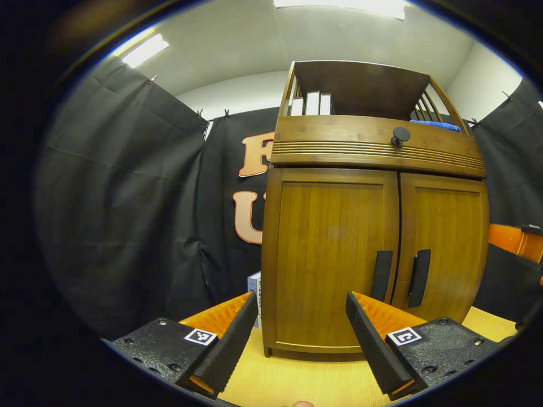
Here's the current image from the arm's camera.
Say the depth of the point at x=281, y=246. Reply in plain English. Looking through the camera, the point at x=281, y=246 is about 35.3 centimetres away.
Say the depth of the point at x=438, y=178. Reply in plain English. Looking through the camera, the point at x=438, y=178 is about 27.0 centimetres away.
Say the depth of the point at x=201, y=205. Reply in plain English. Looking through the camera, the point at x=201, y=205 is about 110.0 centimetres away.
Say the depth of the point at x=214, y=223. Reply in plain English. Looking through the camera, the point at x=214, y=223 is about 109.2 centimetres away.
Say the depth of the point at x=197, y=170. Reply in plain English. Looking through the camera, the point at x=197, y=170 is about 113.1 centimetres away.
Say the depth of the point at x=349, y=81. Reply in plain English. Looking through the camera, the point at x=349, y=81 is about 56.0 centimetres away.
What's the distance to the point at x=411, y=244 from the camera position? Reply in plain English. The distance from the camera to the point at x=411, y=244 comes out to 27.4 centimetres.
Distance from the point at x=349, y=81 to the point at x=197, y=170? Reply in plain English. Between the point at x=197, y=170 and the point at x=349, y=81, the distance is 105.6 centimetres.
